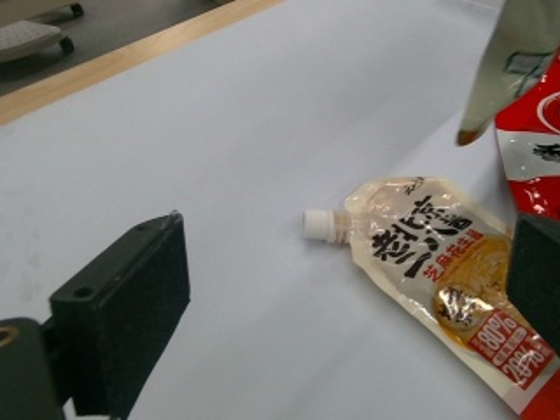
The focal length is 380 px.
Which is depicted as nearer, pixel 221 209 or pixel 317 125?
pixel 221 209

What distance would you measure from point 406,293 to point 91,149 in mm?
258

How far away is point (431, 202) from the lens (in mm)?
236

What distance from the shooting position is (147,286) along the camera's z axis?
7.8 centimetres

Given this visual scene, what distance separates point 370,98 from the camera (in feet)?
1.039

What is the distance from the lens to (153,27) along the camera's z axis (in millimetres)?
1726

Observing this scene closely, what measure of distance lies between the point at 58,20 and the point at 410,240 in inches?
85.08

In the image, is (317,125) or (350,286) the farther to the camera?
(317,125)

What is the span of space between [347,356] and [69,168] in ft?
0.801

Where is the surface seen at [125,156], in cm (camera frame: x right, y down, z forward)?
(-11.8, -4.1, 30.0)

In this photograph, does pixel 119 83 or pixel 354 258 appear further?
pixel 119 83

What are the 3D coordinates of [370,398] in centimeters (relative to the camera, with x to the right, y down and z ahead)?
(4.3, 8.9, 17.6)

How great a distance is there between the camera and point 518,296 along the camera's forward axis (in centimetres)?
8.9

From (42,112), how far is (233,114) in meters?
0.170

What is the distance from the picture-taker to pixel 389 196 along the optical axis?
0.239 meters

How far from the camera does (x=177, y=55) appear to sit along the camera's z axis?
0.389m

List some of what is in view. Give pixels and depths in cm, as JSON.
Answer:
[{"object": "white bench", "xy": [242, 132], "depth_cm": 30.5}, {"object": "red-and-yellow label", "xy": [445, 270], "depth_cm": 19.5}]

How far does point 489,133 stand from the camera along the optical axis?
0.277 metres
